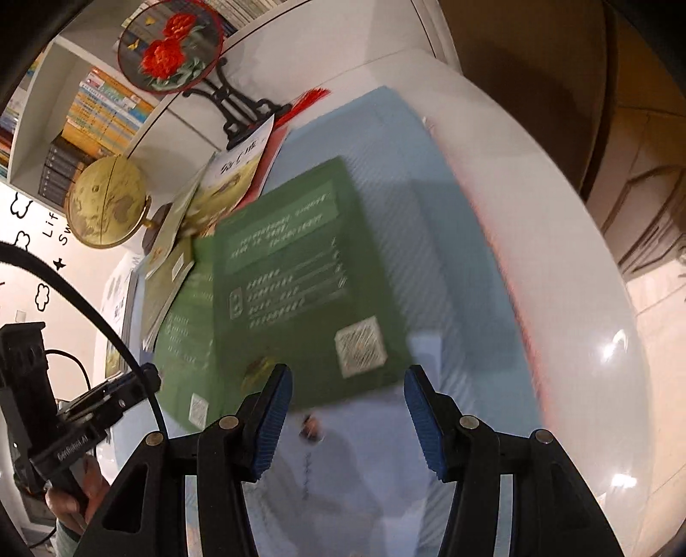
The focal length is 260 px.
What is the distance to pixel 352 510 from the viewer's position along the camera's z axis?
0.152 meters

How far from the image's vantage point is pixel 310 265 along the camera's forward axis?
216 mm

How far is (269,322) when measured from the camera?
21.6cm

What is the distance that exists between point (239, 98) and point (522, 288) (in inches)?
19.71

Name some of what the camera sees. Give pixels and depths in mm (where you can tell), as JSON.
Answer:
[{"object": "white table", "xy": [557, 300], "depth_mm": 138}, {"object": "dark green book", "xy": [299, 291], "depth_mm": 213}, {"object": "black stand", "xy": [239, 107], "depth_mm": 355}, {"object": "globe", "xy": [107, 205]}]

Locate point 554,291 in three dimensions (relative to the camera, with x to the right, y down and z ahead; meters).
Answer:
(0.142, -0.007, 0.140)

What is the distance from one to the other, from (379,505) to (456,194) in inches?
9.55

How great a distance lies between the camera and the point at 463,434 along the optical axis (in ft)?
0.225

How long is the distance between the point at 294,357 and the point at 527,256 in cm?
19.0

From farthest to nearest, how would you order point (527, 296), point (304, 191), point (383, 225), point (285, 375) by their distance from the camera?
point (304, 191), point (383, 225), point (527, 296), point (285, 375)

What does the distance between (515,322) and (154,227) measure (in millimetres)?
667

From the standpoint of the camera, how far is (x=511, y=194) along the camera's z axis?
170 mm

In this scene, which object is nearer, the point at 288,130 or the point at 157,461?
the point at 157,461

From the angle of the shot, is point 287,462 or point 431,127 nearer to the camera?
point 287,462

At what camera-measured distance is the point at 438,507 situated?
0.424ft

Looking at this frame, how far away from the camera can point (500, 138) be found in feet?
0.613

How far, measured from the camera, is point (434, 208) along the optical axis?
0.191m

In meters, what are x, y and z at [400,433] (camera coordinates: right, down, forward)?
(0.035, 0.086, 0.156)
